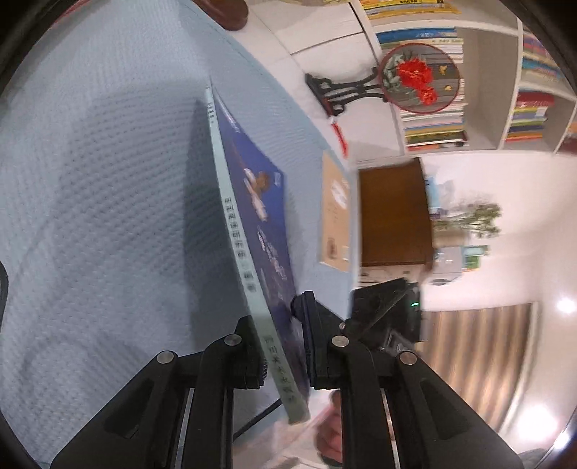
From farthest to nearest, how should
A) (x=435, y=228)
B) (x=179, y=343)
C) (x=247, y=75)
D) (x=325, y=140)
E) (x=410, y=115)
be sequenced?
(x=435, y=228), (x=410, y=115), (x=325, y=140), (x=247, y=75), (x=179, y=343)

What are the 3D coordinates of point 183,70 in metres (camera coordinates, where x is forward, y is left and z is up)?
(0.141, 0.094, 0.155)

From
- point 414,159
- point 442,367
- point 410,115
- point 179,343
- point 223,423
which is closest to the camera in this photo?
point 223,423

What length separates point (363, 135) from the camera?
601mm

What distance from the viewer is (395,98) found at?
1.343ft

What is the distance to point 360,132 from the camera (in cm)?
59.2

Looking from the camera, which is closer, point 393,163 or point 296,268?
point 296,268

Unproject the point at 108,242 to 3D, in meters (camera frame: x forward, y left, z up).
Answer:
(0.102, 0.107, -0.002)

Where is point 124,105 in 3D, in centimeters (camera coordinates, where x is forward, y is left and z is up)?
(10.3, 11.3, 9.5)

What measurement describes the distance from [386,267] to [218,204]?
2.112 ft

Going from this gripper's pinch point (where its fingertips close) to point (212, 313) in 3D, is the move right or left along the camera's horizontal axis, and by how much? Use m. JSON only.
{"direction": "left", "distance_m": 0.061}

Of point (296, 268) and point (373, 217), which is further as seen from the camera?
point (373, 217)

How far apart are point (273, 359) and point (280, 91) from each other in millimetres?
350

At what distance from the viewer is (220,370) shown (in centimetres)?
6.3

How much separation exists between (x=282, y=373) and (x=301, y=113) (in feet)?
1.286

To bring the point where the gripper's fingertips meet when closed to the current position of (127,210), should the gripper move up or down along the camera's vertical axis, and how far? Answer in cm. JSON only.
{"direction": "up", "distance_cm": 5.4}

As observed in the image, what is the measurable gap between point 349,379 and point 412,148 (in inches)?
31.77

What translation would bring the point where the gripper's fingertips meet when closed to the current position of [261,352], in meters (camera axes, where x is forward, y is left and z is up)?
(-0.050, 0.009, -0.010)

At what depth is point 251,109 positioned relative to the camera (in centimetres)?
22.7

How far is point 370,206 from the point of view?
730mm

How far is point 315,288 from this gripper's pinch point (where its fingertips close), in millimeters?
219

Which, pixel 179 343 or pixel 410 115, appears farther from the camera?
pixel 410 115

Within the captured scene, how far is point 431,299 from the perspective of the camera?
1537 millimetres

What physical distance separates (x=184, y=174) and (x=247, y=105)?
0.129 meters

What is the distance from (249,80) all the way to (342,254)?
14.62 inches

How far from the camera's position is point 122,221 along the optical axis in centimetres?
11.1

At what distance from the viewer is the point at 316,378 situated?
66 mm
